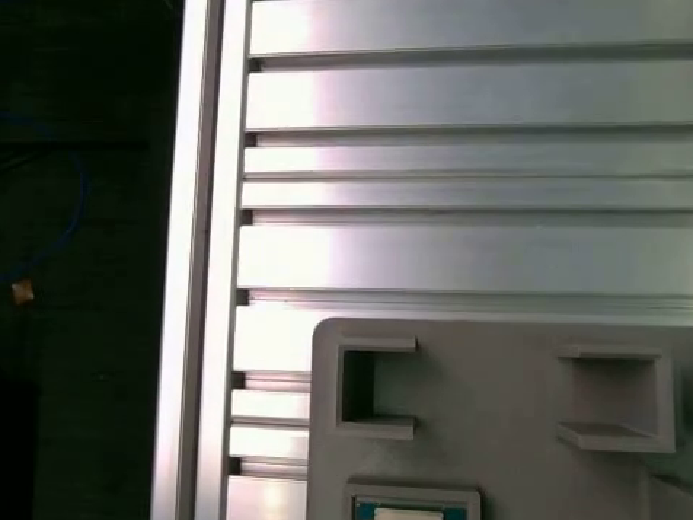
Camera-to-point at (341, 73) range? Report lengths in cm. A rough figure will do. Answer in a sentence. I'd say 28 cm.
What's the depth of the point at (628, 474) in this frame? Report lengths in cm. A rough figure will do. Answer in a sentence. I'd estimate 26 cm.
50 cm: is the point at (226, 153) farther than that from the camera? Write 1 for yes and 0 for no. 0
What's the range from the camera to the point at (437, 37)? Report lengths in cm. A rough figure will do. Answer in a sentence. The depth is 28 cm.
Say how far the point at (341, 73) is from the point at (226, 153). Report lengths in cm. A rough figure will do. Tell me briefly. approx 7 cm
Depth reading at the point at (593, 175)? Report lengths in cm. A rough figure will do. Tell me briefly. Roughly 27 cm from the viewpoint.
